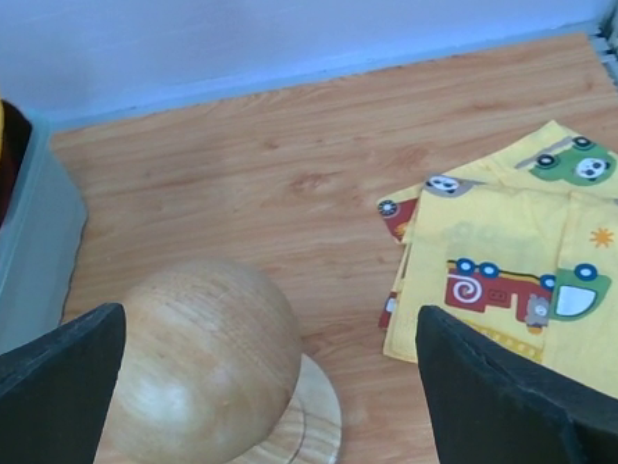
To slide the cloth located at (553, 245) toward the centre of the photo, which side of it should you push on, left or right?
Right

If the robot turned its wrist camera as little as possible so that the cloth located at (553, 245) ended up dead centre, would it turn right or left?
Right

